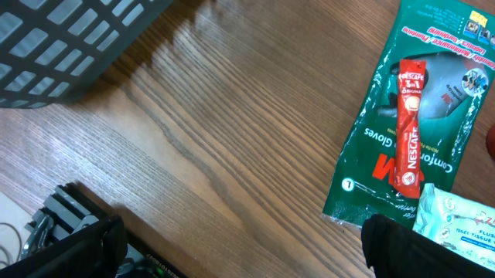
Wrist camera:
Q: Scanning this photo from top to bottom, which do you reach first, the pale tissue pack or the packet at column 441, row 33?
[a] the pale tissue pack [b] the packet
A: [b]
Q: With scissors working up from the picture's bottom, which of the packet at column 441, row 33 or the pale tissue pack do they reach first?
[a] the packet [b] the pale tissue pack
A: [b]
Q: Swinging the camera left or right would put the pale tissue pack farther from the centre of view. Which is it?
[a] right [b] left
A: [b]
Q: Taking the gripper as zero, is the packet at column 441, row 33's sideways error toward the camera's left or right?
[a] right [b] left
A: [a]
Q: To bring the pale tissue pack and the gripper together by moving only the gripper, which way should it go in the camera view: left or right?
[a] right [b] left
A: [a]
